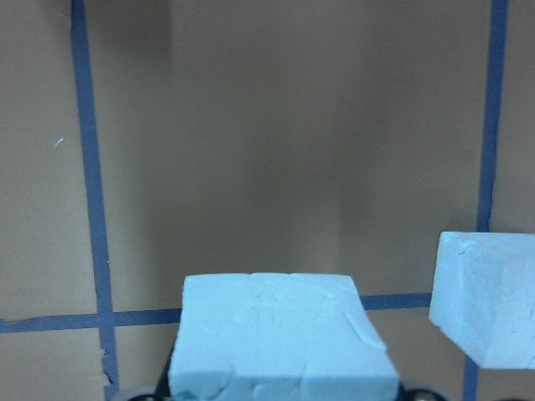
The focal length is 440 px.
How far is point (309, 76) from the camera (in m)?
0.262
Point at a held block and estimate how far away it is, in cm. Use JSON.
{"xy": [280, 336], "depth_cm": 12.7}
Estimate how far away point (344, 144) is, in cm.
26.9
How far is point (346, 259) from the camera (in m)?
0.282
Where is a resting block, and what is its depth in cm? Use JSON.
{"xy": [491, 298], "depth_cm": 23.0}
